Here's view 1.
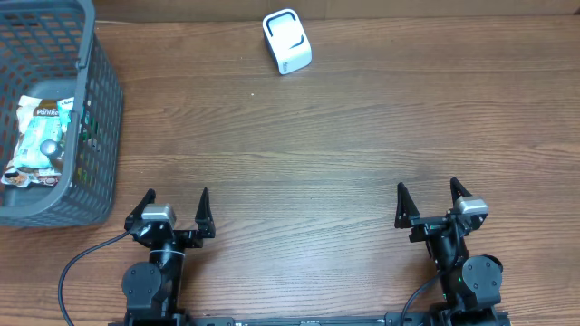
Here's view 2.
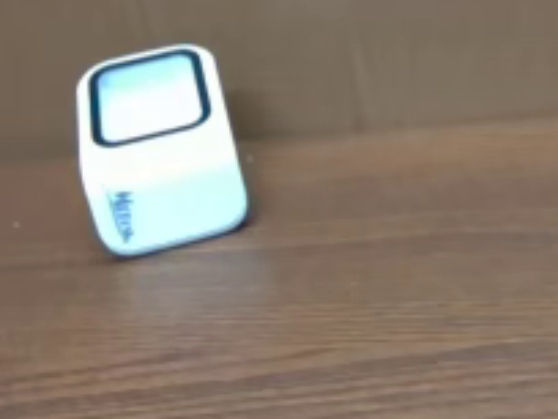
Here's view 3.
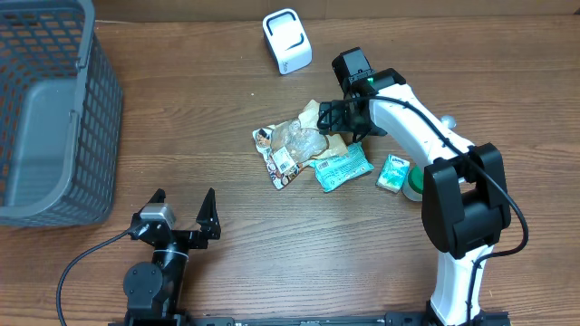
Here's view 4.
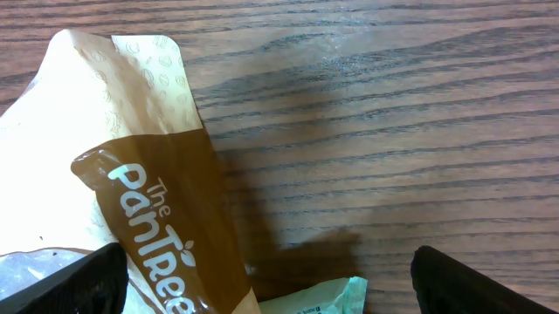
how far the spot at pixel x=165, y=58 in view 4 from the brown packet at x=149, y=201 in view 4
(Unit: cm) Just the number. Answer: 7.1
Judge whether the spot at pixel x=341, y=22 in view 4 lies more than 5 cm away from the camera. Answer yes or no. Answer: yes
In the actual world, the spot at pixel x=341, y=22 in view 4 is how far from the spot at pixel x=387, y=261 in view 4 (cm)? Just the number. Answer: 11.7
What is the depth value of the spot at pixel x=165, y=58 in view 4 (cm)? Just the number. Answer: 12.9
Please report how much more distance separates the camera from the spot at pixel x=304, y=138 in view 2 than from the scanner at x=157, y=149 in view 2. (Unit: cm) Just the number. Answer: 12.9
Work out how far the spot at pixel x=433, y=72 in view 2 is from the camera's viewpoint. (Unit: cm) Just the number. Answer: 61.8
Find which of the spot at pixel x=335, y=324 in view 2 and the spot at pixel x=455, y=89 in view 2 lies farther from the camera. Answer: spot at pixel x=455, y=89 in view 2
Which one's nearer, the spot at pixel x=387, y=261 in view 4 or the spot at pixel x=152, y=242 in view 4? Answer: spot at pixel x=152, y=242 in view 4
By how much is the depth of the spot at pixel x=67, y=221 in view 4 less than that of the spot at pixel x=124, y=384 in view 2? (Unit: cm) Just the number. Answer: 35.0
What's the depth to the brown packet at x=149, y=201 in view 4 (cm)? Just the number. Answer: 9.1
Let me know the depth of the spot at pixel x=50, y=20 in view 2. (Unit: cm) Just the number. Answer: 69.4
